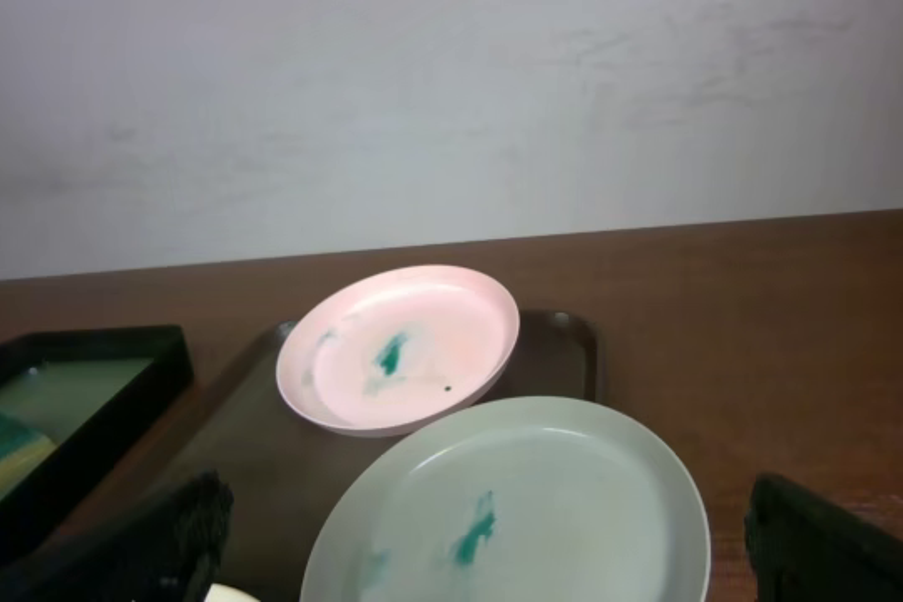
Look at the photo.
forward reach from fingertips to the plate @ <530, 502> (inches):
6.0
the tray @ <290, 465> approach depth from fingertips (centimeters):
20.4
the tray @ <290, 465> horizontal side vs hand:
left
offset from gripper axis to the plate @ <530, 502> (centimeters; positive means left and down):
(-2.5, 15.5)
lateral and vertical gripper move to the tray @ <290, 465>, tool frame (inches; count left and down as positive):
(5.0, 6.9)
